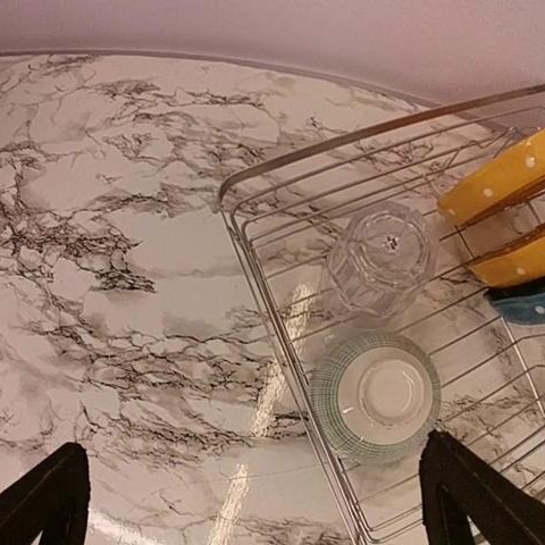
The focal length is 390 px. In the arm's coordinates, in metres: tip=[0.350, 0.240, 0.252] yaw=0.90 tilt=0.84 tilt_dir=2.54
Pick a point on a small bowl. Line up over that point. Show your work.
Small bowl: pixel (375, 391)
Where the gripper would land: (270, 434)
Gap right in the image ≈ 0.073 m
Gap up in the image ≈ 0.029 m
Image right, in the arm's axes = (cos(yaw), sin(yaw)) = (cos(0.90), sin(0.90)) = (0.622, 0.783)
Image up, in the arm's axes = (-sin(yaw), cos(yaw)) = (-0.783, 0.622)
Move = gap right × image right + gap up × image up = 0.073 × (0.622, 0.783) + 0.029 × (-0.783, 0.622) = (0.023, 0.075) m
Goal = tip + move = (0.350, 0.240) + (0.023, 0.075) = (0.373, 0.315) m
Distance to move = √(0.023² + 0.075²) = 0.078 m
Lined up before the move (within 0.02 m)? 0.078 ≥ 0.02, so no
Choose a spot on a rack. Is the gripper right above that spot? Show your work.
Rack: pixel (531, 397)
Where the gripper would land: (270, 434)
Gap right in the image ≈ 0.262 m
Gap up in the image ≈ 0.006 m
Image right, in the arm's axes = (cos(yaw), sin(yaw)) = (cos(0.90), sin(0.90)) = (0.622, 0.783)
Image up, in the arm's axes = (-sin(yaw), cos(yaw)) = (-0.783, 0.622)
Move = gap right × image right + gap up × image up = 0.262 × (0.622, 0.783) + 0.006 × (-0.783, 0.622) = (0.158, 0.209) m
Goal = tip + move = (0.350, 0.240) + (0.158, 0.209) = (0.508, 0.449) m
Distance to move = √(0.158² + 0.209²) = 0.262 m
Lined up (within 0.02 m)? 0.262 ≥ 0.02, so no
